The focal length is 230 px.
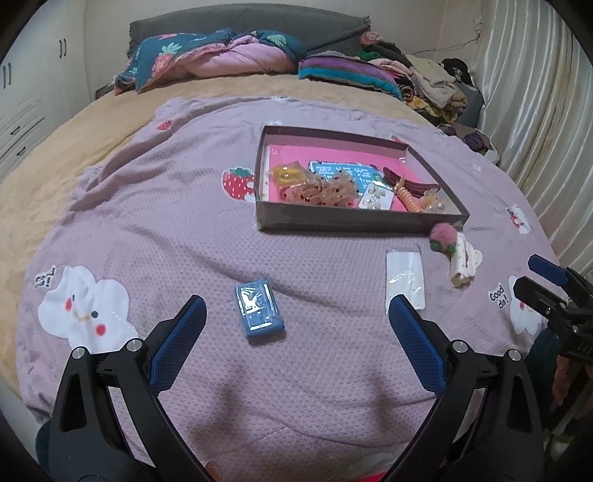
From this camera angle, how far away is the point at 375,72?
0.992 metres

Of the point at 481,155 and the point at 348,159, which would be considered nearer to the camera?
the point at 348,159

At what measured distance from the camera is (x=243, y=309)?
16.7 cm

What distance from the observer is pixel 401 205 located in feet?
1.027

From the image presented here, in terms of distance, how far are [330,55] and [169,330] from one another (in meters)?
1.416

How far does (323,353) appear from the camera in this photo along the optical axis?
6.63 inches

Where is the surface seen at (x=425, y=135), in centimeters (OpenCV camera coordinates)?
(41.4, -32.3, 59.2)

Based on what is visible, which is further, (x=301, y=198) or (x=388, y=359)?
(x=301, y=198)

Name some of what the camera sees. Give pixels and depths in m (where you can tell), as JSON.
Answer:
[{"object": "shallow brown box", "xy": [348, 223], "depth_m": 0.251}, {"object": "quilt", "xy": [208, 63], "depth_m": 0.873}, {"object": "purple blanket", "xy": [156, 208], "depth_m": 0.255}, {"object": "clear plastic sleeve", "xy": [405, 276]}, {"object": "pink pompom tie", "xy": [443, 236]}, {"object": "curtain", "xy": [537, 93]}]

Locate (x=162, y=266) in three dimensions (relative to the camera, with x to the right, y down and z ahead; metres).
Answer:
(-0.135, 0.030, 0.202)

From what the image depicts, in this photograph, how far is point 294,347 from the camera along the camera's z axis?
17.0 cm

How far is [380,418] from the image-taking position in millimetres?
131

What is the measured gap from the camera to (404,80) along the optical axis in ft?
4.183

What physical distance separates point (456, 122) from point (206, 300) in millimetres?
2132

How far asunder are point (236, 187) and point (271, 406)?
25.7cm

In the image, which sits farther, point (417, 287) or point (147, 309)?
point (417, 287)

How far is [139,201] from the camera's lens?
0.261 metres

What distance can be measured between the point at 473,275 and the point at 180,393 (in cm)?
33.0
